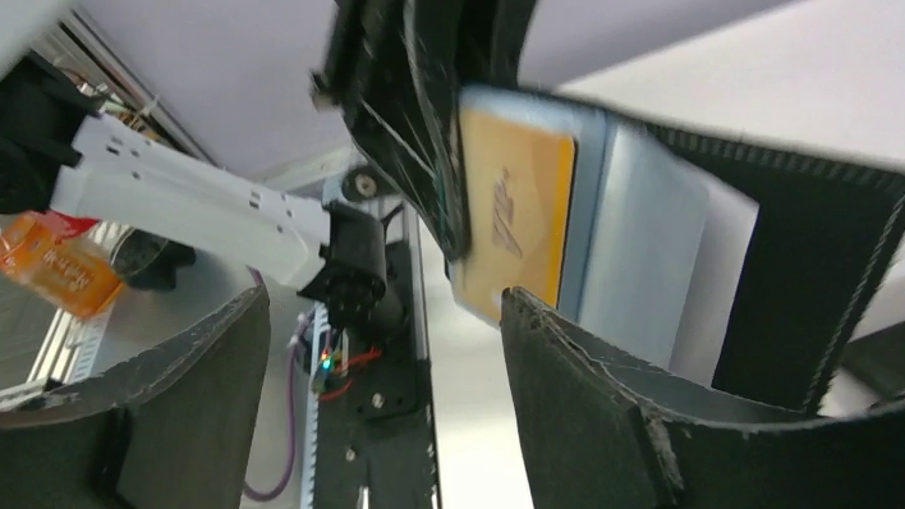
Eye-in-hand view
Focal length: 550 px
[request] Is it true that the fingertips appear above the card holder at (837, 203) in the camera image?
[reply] no
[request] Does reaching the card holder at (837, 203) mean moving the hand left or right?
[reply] right
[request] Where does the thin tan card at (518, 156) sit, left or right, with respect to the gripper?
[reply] right
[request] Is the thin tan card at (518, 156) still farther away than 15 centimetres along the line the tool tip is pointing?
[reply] no
